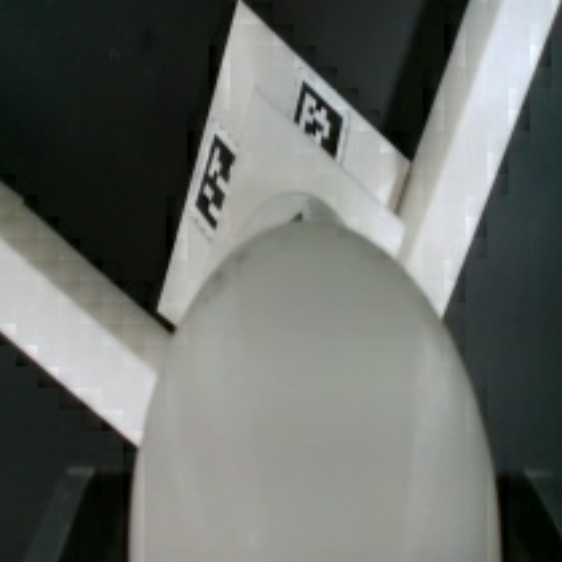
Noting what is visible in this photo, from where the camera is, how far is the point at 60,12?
7.02 inches

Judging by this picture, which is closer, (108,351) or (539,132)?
(108,351)

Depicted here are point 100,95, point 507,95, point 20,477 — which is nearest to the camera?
point 507,95

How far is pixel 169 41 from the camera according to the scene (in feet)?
0.60

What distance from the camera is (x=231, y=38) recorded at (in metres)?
0.18

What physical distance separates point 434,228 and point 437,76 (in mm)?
47

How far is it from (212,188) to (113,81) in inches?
2.04

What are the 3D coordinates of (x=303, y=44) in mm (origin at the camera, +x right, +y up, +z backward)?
(10, 59, -186)

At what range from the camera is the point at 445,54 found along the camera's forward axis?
190 mm

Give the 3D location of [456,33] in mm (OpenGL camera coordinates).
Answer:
(78, 62, -189)

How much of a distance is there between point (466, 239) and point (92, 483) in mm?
145

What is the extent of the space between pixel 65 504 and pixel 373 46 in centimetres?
16.0

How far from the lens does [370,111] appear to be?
192mm

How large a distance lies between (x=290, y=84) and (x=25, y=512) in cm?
17.5

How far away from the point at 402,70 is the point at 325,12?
0.04 m

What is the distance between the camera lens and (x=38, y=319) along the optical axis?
0.543 ft

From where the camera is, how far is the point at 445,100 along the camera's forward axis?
18.0cm

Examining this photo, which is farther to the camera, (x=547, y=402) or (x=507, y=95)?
(x=547, y=402)

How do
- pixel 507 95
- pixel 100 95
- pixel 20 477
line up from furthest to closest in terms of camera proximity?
pixel 20 477, pixel 100 95, pixel 507 95

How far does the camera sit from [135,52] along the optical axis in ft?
0.60

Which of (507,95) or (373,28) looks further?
(373,28)

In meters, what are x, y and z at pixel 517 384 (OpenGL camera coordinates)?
(0.119, -0.029, -0.215)

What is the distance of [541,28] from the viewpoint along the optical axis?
0.526ft
